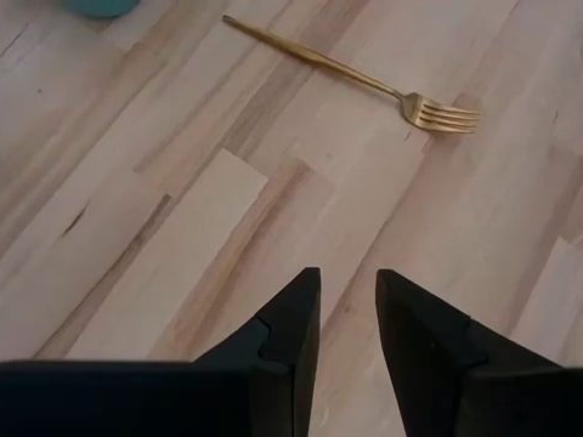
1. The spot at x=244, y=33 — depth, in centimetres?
31.3 cm
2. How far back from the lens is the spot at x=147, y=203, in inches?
11.1 in
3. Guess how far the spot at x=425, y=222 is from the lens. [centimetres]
31.0 cm
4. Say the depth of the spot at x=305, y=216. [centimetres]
29.7 cm
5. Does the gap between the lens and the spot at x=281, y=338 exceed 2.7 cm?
yes
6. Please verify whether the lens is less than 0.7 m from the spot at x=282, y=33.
yes
